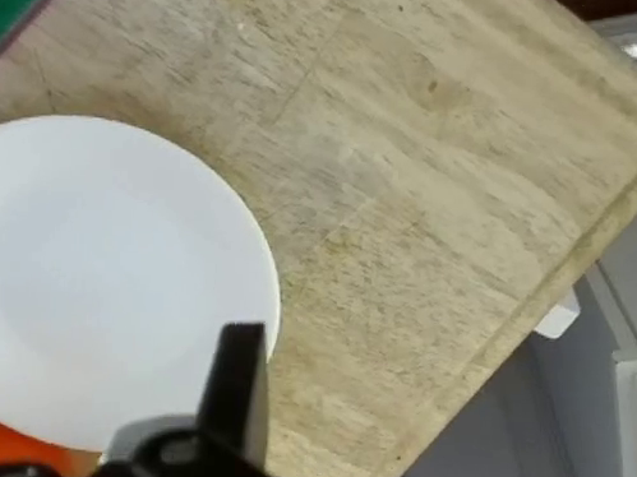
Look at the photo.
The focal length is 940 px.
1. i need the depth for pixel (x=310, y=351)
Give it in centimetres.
45.1 cm from the camera.
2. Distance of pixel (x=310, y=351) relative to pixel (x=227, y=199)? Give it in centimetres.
Roughly 9.3 cm in a straight line.
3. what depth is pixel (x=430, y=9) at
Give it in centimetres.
Pixel (x=430, y=9) sits about 38.1 cm away.
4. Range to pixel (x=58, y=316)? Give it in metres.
Roughly 0.445 m.
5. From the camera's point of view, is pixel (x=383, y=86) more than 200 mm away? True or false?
True.
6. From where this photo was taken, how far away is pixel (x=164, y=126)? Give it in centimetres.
40.7 cm or so.
